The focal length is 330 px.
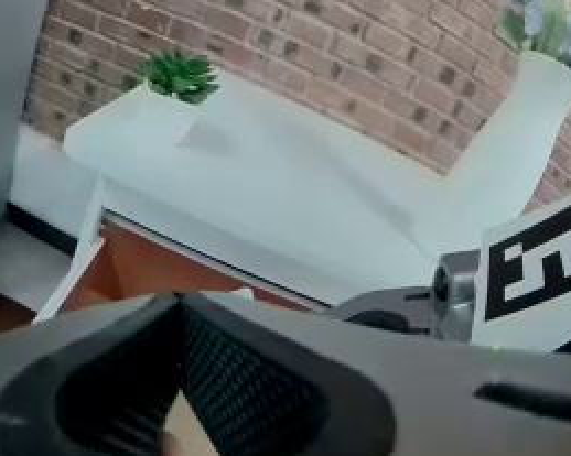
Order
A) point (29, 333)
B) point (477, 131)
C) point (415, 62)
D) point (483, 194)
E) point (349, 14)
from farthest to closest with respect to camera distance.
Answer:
point (477, 131) → point (415, 62) → point (349, 14) → point (483, 194) → point (29, 333)

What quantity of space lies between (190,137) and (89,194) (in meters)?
0.729

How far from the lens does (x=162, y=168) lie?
0.251m

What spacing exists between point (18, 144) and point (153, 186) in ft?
2.833

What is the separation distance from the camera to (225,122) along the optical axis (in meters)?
0.414

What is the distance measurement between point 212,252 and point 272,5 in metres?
0.617

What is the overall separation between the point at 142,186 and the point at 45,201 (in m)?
0.897

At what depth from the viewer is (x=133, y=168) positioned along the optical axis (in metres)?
0.229

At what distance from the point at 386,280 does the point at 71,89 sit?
86.3cm

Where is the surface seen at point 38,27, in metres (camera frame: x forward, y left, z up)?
(0.537, 0.566, 0.458)

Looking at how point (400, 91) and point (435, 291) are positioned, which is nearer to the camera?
point (435, 291)

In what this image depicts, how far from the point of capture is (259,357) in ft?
0.257

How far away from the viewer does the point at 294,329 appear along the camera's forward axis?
9.3cm

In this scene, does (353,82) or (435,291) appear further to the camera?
(353,82)

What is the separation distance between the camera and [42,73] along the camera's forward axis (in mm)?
671

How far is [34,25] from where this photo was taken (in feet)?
1.695

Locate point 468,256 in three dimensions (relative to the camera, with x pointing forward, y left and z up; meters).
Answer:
(0.184, -0.097, -0.018)

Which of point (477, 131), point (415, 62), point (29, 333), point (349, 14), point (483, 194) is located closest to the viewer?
point (29, 333)

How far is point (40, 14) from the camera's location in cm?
51.7

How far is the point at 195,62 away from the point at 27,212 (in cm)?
97.1

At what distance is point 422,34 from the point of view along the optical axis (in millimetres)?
733

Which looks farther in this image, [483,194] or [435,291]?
[483,194]

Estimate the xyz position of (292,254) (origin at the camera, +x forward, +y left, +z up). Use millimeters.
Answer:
(273, -5, -21)
